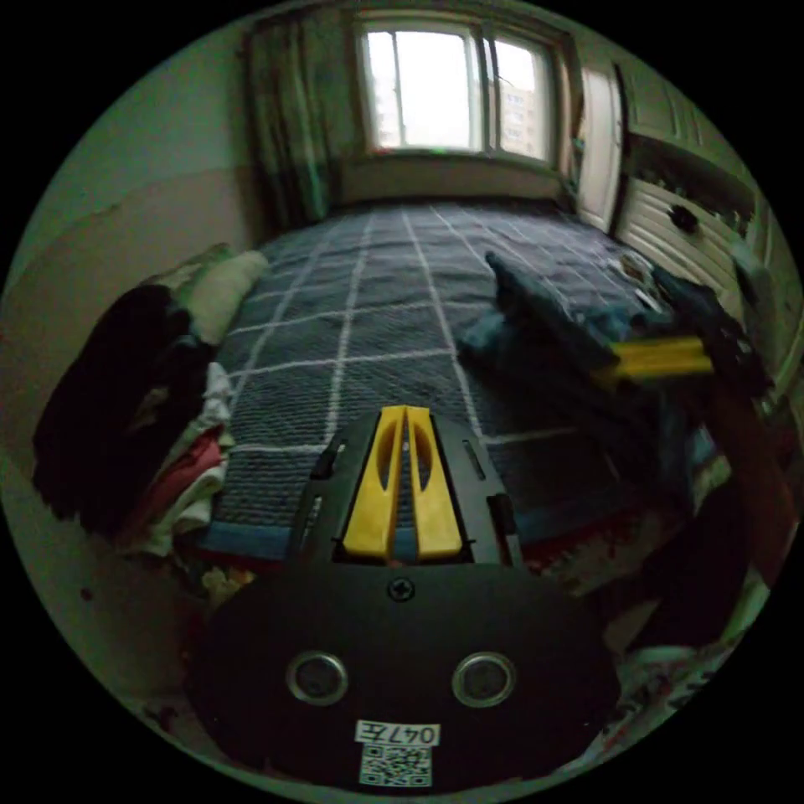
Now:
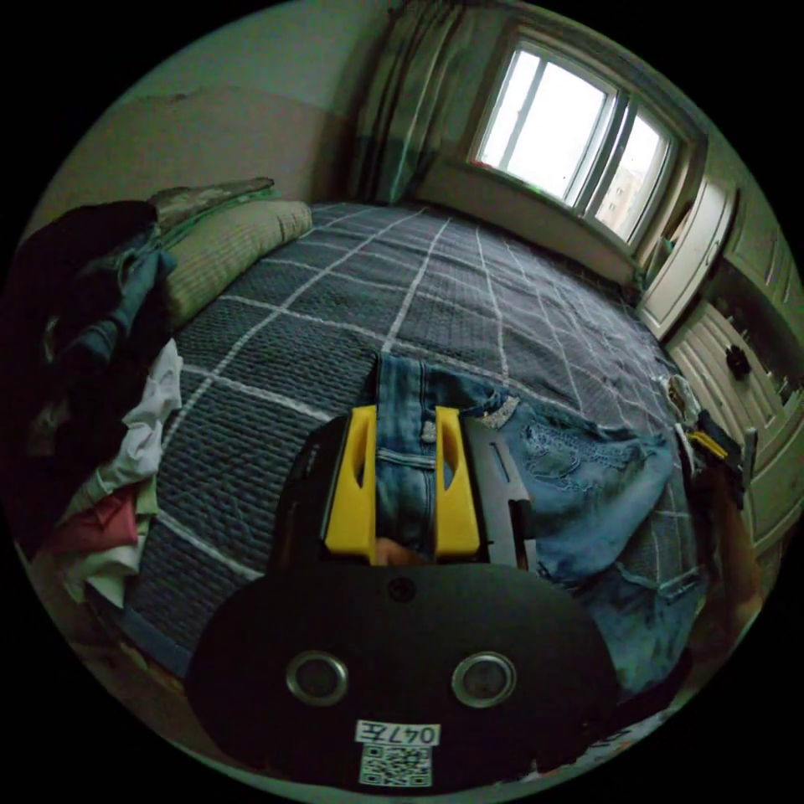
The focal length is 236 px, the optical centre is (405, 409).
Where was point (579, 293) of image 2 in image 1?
[512, 221]
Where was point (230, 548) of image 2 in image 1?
[284, 442]
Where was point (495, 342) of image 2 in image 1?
[426, 285]
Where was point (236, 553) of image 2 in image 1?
[288, 443]
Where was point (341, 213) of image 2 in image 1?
[285, 245]
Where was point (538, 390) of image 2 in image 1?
[468, 301]
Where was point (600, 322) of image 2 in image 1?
[537, 238]
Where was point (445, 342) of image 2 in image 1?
[388, 298]
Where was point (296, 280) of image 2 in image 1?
[273, 305]
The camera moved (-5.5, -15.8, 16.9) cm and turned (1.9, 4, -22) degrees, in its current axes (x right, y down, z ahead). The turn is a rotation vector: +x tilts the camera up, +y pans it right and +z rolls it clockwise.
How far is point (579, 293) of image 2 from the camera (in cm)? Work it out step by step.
Same point in image 1: (512, 221)
Lens distortion: too large to triangulate
Depth ~ 126.6 cm
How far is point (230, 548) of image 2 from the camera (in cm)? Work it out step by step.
Same point in image 1: (284, 442)
Lens distortion: too large to triangulate
Depth ~ 17.5 cm
